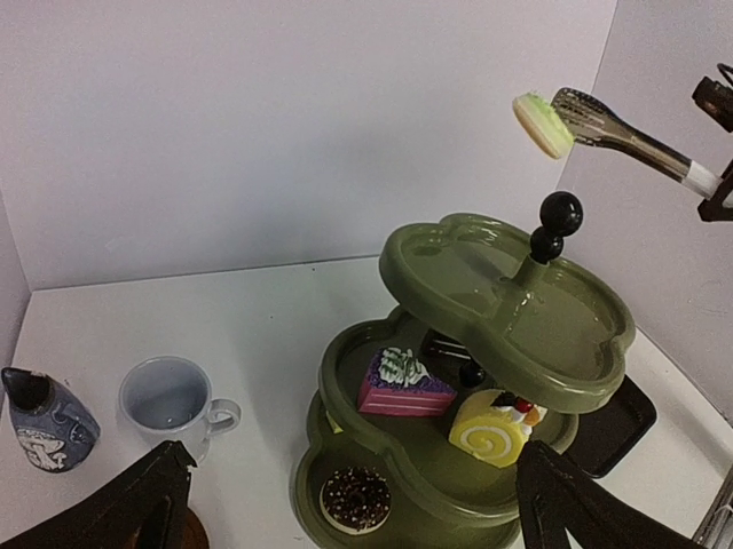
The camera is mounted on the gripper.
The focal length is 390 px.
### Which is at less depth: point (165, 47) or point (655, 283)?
Point (165, 47)

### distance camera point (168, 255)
57.8cm

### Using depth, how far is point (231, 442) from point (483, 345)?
30.9cm

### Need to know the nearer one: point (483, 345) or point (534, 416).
Point (483, 345)

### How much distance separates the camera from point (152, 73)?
41.4cm

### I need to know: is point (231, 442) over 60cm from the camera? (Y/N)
N

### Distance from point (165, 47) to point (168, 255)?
32.0cm

